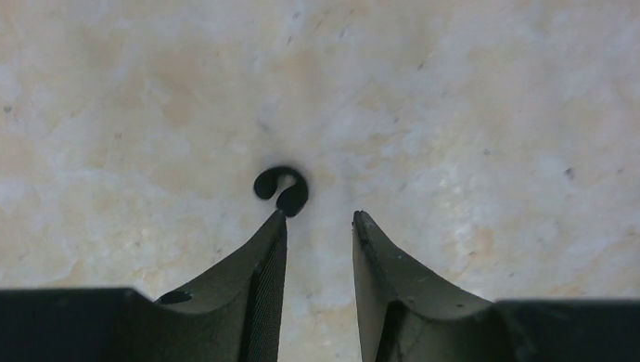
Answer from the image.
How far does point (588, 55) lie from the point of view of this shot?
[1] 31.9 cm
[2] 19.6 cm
[2] 19.6 cm
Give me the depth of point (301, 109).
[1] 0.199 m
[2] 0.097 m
[1] 0.199 m
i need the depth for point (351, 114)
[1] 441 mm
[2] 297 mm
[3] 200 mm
[3] 200 mm
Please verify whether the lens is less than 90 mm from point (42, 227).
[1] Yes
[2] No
[2] No
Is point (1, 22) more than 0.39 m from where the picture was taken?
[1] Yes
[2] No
[2] No
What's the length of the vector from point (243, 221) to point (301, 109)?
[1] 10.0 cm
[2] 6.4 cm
[2] 6.4 cm
